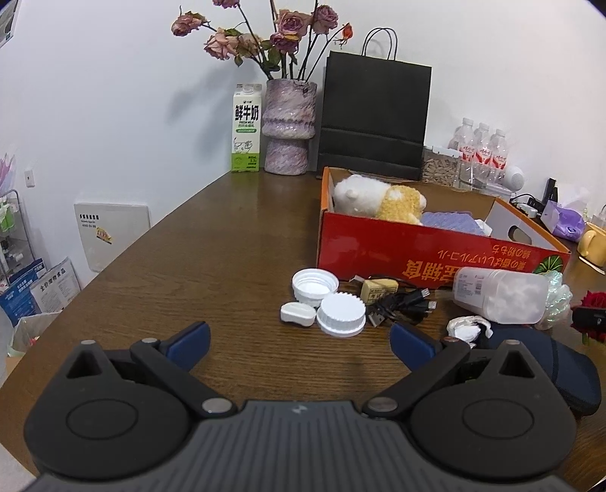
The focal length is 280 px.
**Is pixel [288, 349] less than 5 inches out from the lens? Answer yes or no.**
no

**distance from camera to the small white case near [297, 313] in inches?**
8.5 inches

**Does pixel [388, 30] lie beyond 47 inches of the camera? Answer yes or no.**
no

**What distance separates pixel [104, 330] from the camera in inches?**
7.5 inches

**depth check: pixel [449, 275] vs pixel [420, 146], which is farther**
pixel [420, 146]

